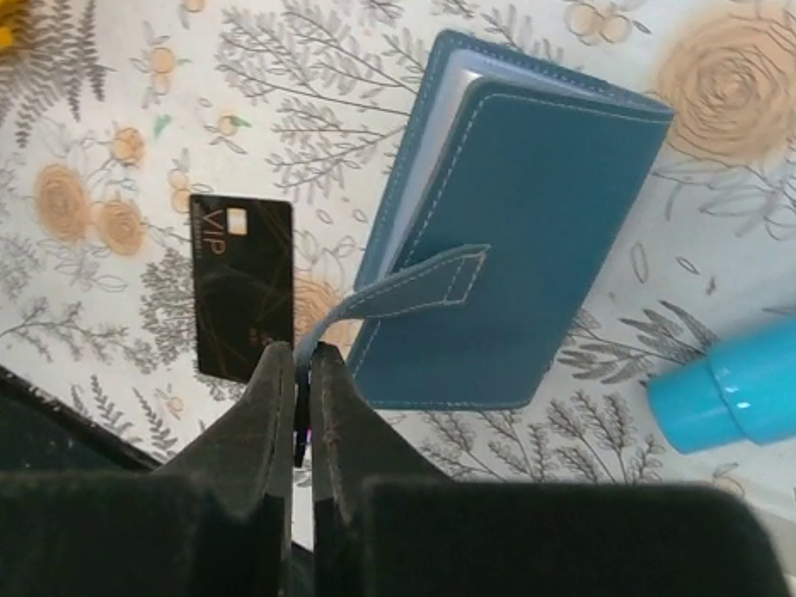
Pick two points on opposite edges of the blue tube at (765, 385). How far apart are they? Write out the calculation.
Real size ~ 2.8 cm
Edges: (748, 336), (785, 437)
Size in the image = sqrt((785 - 748)**2 + (437 - 336)**2) = 108 px
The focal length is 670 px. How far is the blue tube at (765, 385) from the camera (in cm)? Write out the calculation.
Depth = focal length * real size / size in the image = 670 * 2.8 / 108 = 17.4 cm
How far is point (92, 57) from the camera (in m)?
0.306
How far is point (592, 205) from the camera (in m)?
0.173
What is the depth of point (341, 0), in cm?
24.3
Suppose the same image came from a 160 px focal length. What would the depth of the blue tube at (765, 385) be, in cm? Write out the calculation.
Depth = focal length * real size / size in the image = 160 * 2.8 / 108 = 4.1 cm
